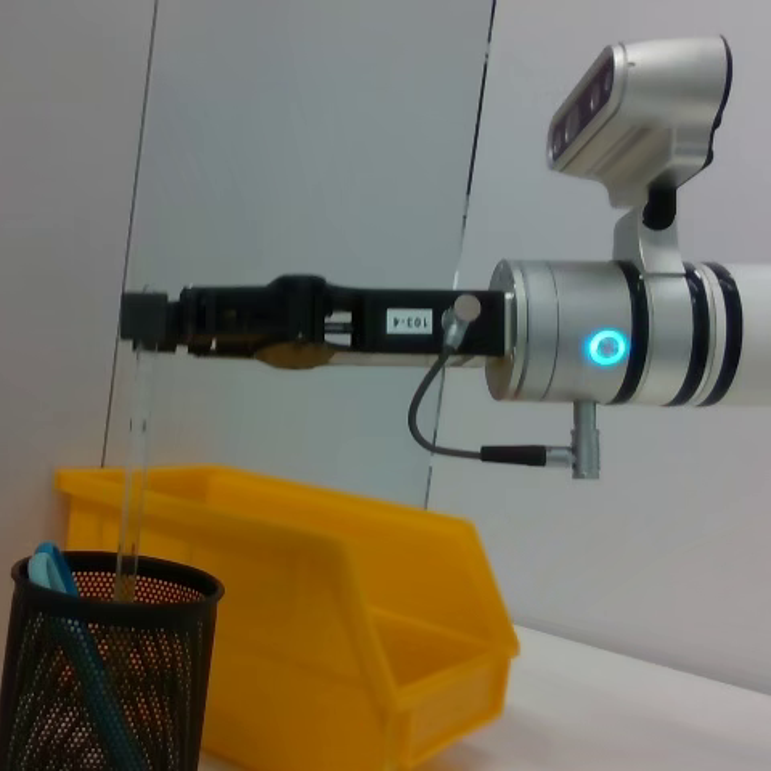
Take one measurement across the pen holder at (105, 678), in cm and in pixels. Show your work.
True span ~ 7.4 cm
Opposite edges: (4, 656), (207, 677)
Apparent span = sqrt((207 - 4)**2 + (677 - 656)**2) = 204 px
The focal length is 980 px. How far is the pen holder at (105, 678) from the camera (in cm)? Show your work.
Distance = focal length * true span / apparent span = 980 * 7.4 / 204 = 35.5 cm
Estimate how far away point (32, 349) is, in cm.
51.2
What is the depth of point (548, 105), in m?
0.847
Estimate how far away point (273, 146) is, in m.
0.653
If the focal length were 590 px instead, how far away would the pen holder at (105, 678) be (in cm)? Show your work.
Distance = focal length * true span / apparent span = 590 * 7.4 / 204 = 21.4 cm
